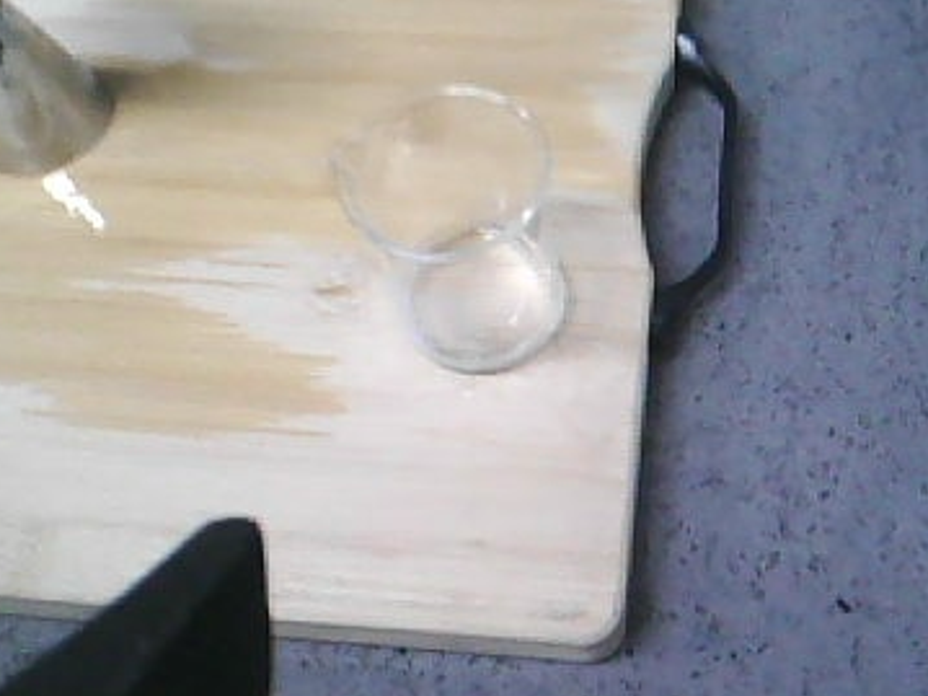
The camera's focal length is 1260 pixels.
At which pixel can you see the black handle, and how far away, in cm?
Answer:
column 696, row 190, 37.4cm
